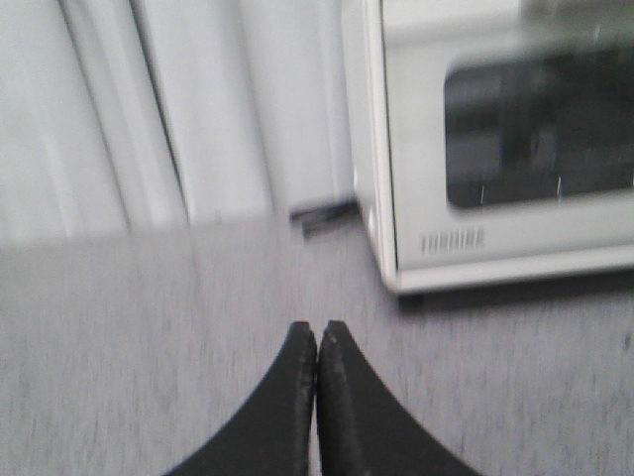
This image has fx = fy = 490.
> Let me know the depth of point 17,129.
Around 22.0 in.
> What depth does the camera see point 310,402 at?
Looks like 3.3 in.
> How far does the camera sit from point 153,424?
10.5 in or so.
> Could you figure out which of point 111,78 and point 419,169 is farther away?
Point 111,78, by depth.
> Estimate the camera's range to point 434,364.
It's roughly 11.2 in from the lens.
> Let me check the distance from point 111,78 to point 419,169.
Estimated: 15.7 in.
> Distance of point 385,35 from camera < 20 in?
yes
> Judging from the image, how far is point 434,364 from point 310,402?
Around 8.6 in, point to point.
